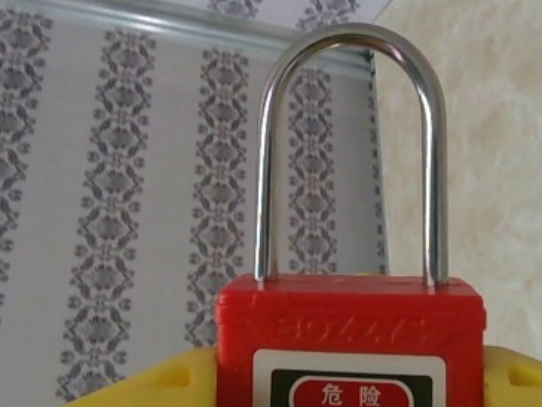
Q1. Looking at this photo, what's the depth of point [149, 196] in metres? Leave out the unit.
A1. 0.758

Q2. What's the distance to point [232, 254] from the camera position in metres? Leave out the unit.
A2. 0.770

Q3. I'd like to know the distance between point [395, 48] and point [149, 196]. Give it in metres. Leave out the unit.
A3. 0.690

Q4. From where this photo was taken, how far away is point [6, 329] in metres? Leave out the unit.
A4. 0.667

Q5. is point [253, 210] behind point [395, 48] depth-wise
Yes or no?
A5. yes

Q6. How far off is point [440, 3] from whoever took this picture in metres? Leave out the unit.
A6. 0.671

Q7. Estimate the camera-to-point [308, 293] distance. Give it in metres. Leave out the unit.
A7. 0.083

